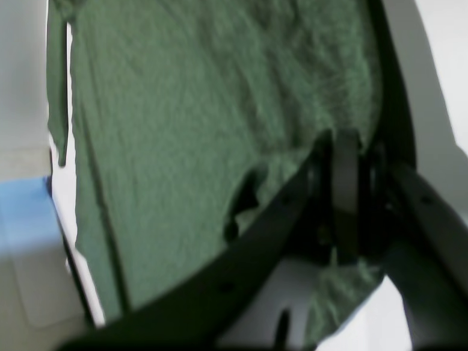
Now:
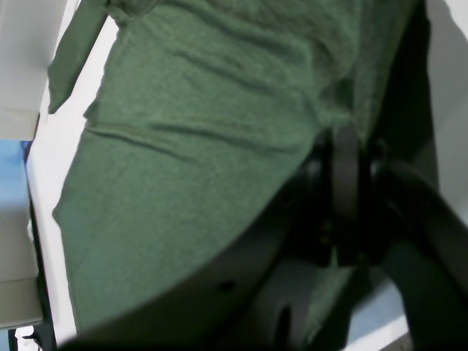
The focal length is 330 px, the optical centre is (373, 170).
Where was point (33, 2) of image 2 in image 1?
[3, 26]
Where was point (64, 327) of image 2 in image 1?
out of view
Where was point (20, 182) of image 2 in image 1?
[49, 218]
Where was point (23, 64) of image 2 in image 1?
[15, 98]
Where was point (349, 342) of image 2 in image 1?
out of view
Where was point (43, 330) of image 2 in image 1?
out of view
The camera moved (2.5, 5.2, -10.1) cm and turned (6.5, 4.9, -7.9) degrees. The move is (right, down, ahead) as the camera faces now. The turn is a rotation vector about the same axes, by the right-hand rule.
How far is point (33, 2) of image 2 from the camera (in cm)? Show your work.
In image 1: (3, 26)
Lens distortion: too large to triangulate
Depth: about 56.8 cm
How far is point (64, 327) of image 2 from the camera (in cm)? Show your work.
In image 1: out of view, so can't triangulate
Depth: about 53.5 cm
